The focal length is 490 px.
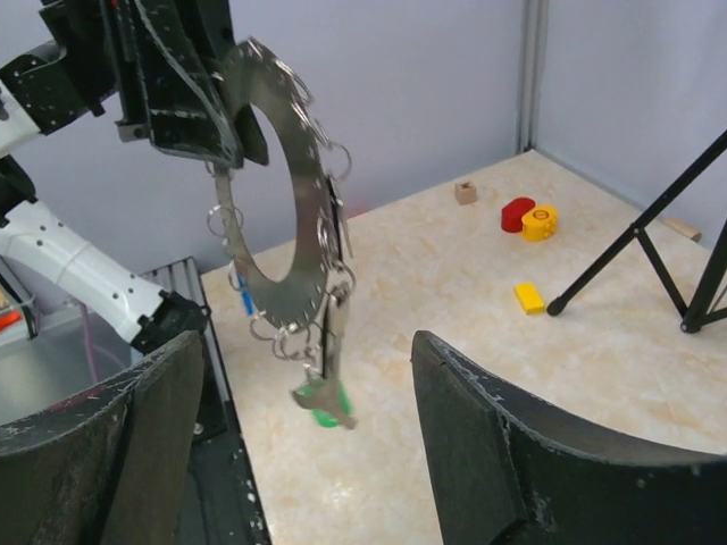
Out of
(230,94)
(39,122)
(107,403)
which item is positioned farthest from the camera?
(39,122)

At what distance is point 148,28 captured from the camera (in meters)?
0.246

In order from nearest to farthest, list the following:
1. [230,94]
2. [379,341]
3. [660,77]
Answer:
[230,94] → [379,341] → [660,77]

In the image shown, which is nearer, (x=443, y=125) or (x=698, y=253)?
(x=698, y=253)

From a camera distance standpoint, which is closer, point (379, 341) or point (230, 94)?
point (230, 94)

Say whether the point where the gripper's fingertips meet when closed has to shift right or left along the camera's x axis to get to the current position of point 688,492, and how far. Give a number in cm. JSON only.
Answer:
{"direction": "right", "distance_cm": 4.6}

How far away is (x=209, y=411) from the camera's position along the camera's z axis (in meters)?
0.629

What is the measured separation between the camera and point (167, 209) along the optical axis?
2.746 ft

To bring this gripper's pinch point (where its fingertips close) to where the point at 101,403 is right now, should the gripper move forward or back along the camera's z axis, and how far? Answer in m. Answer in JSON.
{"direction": "back", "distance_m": 0.063}

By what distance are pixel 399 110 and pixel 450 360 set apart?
2.811 feet

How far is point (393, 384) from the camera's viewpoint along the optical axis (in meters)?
0.636

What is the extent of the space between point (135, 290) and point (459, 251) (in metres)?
0.499

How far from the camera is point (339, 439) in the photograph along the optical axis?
0.586m

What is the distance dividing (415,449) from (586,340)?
0.266 metres

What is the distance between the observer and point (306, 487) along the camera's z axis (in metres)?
0.545

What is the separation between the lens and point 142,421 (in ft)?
0.297

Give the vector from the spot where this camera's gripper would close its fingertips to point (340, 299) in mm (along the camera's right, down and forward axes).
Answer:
(7, -10, 57)

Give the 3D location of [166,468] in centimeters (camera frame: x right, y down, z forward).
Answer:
(-4.4, 4.4, 10.5)

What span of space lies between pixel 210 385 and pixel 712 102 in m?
0.785

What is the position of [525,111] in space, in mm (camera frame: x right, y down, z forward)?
(322, -322, 1015)

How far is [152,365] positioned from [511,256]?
73.8 centimetres

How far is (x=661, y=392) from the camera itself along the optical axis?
1.908 feet

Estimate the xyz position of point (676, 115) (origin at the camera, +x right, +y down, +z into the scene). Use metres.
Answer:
(0.455, -0.230, 0.754)

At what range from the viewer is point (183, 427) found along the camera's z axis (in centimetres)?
11.8

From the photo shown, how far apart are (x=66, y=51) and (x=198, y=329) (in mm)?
349

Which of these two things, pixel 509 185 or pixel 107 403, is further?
pixel 509 185

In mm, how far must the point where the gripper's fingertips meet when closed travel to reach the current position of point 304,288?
68
